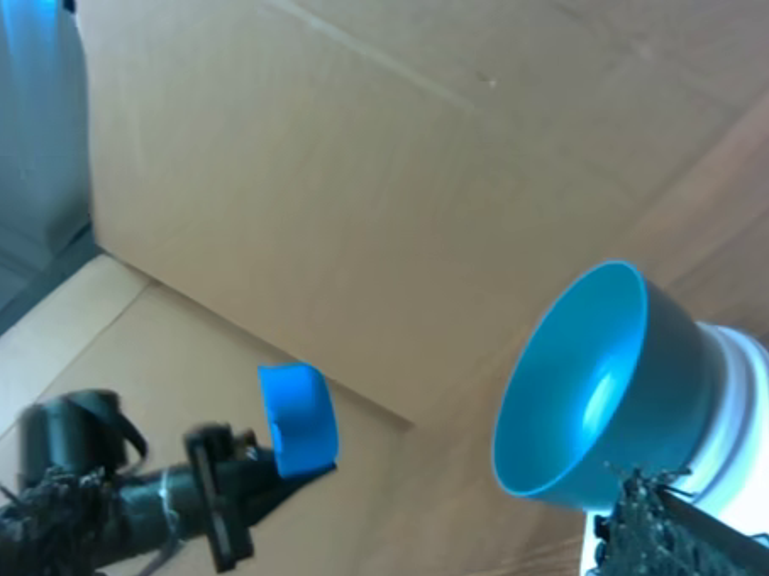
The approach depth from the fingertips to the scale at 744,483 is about 15.1 cm.
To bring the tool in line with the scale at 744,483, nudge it right.
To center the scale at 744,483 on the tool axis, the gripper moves 20.0 cm right and 13.4 cm down.
